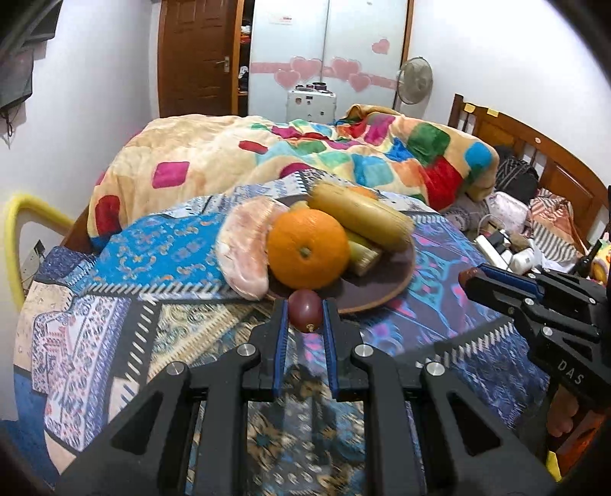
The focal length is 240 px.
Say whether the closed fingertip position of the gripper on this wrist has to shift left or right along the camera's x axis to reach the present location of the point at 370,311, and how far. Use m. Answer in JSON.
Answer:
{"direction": "right", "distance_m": 0.056}

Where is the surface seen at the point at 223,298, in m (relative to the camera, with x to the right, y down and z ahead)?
(-0.074, 0.046, 0.197)

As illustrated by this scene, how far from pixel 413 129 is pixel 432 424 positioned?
2.761ft

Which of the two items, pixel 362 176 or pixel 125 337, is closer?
pixel 125 337

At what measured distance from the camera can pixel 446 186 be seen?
561 mm

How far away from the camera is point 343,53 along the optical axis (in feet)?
4.907

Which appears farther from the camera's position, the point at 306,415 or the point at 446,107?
the point at 446,107

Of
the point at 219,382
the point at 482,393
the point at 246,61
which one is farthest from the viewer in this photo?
the point at 246,61

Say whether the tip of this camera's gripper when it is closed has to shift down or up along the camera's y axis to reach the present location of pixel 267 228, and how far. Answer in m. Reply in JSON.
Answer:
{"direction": "up", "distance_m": 0.051}

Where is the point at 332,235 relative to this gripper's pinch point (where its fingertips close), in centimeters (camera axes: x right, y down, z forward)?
(2.0, -4.3, 4.6)

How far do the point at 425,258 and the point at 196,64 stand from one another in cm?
268.7

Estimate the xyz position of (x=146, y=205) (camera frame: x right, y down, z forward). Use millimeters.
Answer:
(-368, -94, 445)

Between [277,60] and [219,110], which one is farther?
[219,110]

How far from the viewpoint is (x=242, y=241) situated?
0.632ft

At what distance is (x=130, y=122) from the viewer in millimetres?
1441

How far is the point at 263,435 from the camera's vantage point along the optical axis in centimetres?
11.0

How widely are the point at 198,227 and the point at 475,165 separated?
2.270 feet

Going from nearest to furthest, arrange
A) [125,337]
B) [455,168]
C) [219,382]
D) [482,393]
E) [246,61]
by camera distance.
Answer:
1. [219,382]
2. [482,393]
3. [125,337]
4. [455,168]
5. [246,61]

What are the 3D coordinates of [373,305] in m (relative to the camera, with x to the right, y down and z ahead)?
(0.052, 0.046, 0.172)

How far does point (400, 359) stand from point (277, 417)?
3.98 inches

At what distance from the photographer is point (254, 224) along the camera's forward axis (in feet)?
0.667

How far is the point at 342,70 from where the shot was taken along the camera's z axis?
1606 mm

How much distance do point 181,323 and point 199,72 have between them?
8.659 feet

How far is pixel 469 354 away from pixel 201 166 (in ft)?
1.888

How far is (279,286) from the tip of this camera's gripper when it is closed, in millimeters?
68

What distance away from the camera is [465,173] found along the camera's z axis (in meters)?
0.529

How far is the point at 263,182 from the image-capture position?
17.79 inches
